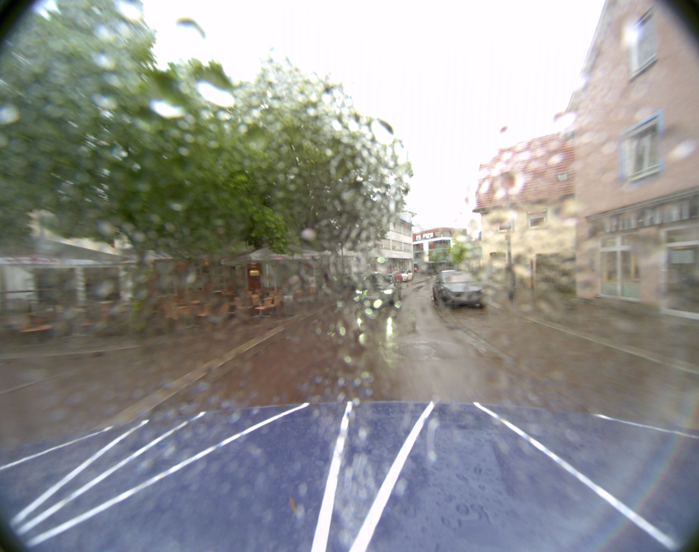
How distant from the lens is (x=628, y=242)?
7.12 metres

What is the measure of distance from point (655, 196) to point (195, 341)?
500 inches

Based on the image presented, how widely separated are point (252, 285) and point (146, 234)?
31.1ft

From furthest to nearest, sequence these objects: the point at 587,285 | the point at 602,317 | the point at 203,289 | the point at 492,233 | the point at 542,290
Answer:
1. the point at 492,233
2. the point at 203,289
3. the point at 542,290
4. the point at 587,285
5. the point at 602,317

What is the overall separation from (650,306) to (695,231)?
6.84 feet

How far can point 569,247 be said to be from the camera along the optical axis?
1587 centimetres

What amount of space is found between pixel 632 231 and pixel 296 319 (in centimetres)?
1056

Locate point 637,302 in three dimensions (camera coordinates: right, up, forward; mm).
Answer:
(8293, -678, 7103)

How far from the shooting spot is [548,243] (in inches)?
649

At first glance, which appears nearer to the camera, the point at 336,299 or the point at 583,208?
the point at 583,208

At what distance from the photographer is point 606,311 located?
26.1ft

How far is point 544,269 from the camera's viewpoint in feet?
41.3

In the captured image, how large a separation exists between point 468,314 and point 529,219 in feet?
40.0

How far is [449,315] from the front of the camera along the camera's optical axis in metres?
9.66

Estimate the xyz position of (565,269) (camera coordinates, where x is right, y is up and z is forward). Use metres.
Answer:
(10.63, 0.45, 12.16)

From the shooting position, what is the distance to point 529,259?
17139 mm

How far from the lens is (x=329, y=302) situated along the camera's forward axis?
13.6 meters

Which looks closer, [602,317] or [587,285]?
[602,317]

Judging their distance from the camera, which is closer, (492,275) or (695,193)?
(695,193)

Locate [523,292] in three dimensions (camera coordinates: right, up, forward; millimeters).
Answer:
(12211, -941, 17420)

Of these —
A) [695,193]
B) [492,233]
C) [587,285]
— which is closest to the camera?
[695,193]

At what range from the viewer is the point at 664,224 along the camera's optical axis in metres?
6.12

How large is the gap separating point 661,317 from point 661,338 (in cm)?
52
